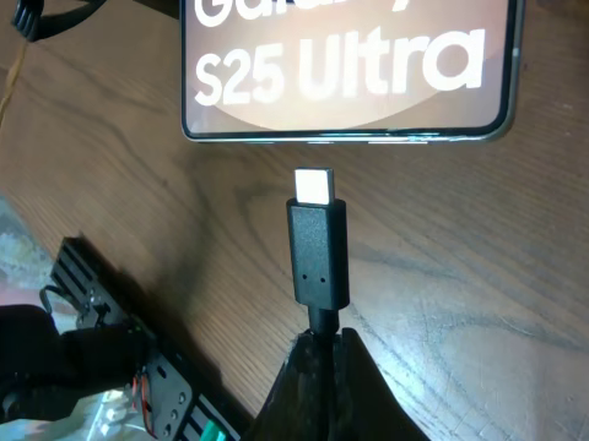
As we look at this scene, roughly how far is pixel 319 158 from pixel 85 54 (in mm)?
458

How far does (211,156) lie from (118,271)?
0.649 ft

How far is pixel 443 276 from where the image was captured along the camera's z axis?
0.27 metres

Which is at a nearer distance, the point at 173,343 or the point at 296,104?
the point at 296,104

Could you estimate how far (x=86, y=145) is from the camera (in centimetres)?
56.9

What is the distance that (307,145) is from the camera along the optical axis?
1.148ft

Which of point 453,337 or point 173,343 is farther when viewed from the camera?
point 173,343

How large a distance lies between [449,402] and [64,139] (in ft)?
2.02

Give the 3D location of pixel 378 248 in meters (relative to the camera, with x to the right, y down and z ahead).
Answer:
(0.065, 0.021, 0.303)

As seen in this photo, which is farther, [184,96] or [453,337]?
[453,337]

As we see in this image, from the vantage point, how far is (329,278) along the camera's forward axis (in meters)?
0.09

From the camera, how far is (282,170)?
14.28 inches

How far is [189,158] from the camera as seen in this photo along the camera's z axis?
0.44 m

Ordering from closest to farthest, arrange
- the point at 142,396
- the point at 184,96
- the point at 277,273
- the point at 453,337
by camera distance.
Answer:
the point at 184,96 < the point at 453,337 < the point at 277,273 < the point at 142,396

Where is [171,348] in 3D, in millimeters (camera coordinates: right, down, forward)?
(-125, 130, 411)

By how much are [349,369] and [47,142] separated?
0.71 metres

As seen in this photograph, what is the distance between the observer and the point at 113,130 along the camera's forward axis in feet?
1.75

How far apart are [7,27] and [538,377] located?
2.963ft

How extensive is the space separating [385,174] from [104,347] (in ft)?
0.99

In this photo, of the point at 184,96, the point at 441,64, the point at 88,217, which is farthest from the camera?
the point at 88,217

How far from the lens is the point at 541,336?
23.5 centimetres

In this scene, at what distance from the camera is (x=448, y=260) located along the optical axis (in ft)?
0.89

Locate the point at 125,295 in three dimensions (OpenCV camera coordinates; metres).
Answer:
(-0.193, 0.087, 0.466)
